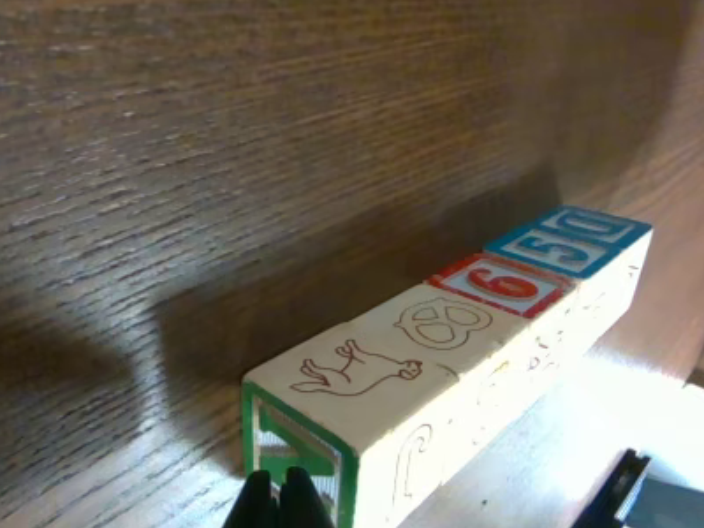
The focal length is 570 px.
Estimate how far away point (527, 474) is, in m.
0.298
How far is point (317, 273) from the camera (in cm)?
11.8
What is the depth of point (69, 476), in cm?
9.1
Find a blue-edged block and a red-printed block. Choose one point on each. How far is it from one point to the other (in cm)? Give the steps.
Blue-edged block: pixel (611, 231), depth ≈ 18.3 cm
Red-printed block: pixel (490, 278), depth ≈ 15.0 cm
Difference across the image ≈ 5.4 cm
Depth difference = 18.3 - 15.0 = 3.3 cm
Total distance = √(difference across the image² + depth difference²) = √(5.4² + 3.3²) = 6.3 cm
